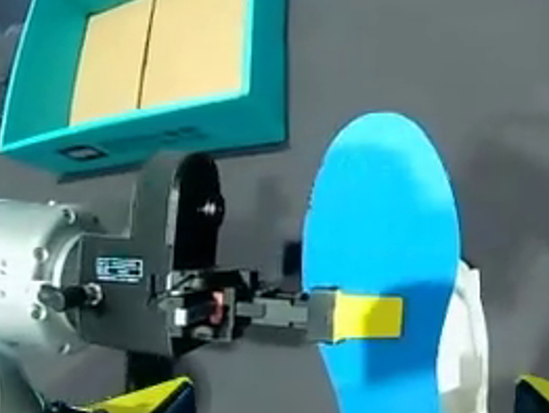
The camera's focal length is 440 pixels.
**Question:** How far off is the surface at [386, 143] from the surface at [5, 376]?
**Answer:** 11.7in

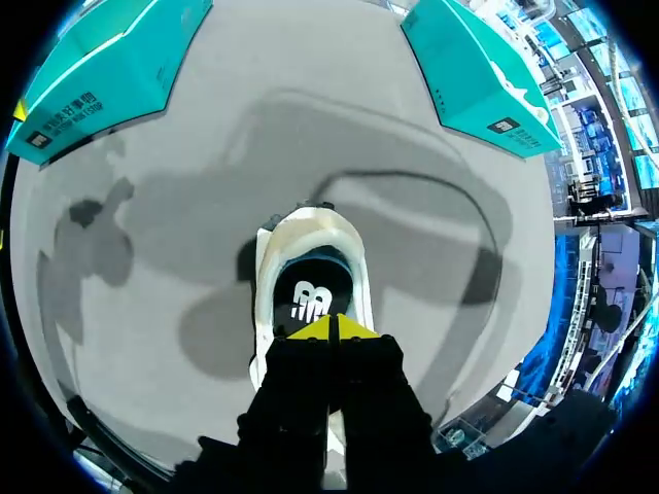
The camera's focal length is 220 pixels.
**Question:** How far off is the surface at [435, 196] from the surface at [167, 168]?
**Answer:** 13.6in

